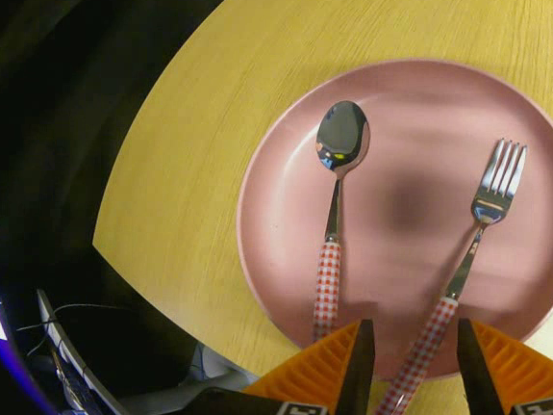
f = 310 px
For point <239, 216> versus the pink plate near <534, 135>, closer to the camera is the pink plate near <534, 135>.
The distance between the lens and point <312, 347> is 12.4 centimetres.
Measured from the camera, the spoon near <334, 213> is 19.7 centimetres away.
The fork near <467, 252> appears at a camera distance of 14.6 centimetres.
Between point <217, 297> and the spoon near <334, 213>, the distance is 13.0 centimetres.
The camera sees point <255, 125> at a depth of 27.2 centimetres.
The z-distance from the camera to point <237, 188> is 26.4 centimetres.
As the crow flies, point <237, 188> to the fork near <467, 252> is 18.6 centimetres.
